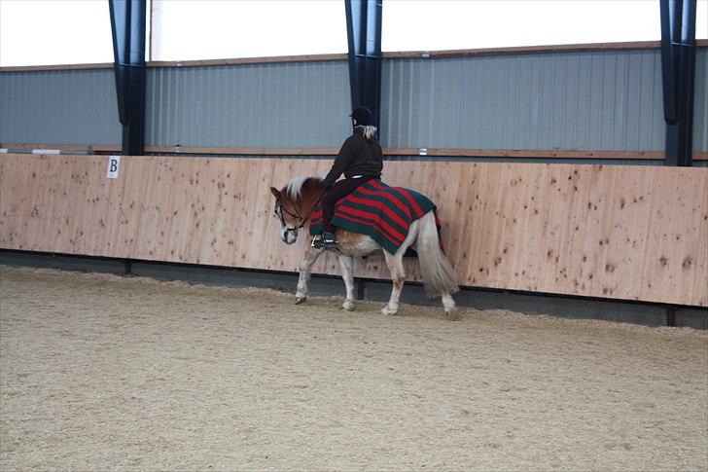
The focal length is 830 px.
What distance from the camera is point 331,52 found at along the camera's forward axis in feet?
39.6

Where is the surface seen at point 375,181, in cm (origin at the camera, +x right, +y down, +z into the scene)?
(24, -60, 908)

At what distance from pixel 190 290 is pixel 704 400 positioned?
690 centimetres

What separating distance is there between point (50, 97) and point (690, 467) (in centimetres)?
1262

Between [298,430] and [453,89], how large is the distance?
7.23 meters

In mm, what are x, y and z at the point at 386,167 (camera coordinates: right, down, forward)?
(404, -844, 10289)

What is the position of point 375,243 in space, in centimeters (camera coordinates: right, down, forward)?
(24, 9, 914)

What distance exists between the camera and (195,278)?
458 inches

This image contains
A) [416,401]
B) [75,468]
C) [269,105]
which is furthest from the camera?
[269,105]

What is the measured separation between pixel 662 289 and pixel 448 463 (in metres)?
4.93

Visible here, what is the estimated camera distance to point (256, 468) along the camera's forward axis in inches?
170

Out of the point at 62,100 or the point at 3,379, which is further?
the point at 62,100

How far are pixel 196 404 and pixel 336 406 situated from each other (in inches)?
36.0

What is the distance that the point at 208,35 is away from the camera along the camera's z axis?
13.0m

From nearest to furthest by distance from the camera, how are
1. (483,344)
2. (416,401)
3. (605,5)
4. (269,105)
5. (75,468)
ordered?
(75,468) → (416,401) → (483,344) → (605,5) → (269,105)

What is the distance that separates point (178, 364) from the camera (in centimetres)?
655

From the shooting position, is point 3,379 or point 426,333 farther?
point 426,333

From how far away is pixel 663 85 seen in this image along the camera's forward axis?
9.54 metres

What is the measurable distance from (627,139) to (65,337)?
683cm

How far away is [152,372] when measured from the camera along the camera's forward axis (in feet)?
20.6

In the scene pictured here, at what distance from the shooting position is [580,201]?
898 centimetres

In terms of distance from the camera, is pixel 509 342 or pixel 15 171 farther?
pixel 15 171

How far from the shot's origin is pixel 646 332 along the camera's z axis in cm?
848
